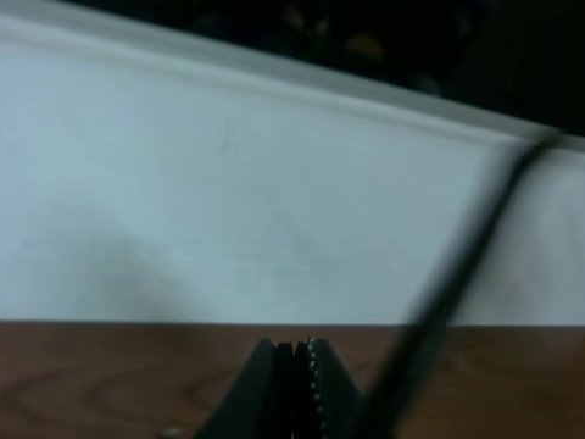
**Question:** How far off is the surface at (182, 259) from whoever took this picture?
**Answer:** 0.489 meters.

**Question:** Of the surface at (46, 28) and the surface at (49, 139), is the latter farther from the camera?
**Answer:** Yes.

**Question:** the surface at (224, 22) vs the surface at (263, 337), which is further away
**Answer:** The surface at (263, 337).

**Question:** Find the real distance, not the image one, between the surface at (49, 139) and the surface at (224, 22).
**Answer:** 0.201 meters.

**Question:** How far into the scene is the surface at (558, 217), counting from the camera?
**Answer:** 0.596 meters.

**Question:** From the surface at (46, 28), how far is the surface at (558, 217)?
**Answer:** 0.680 meters.

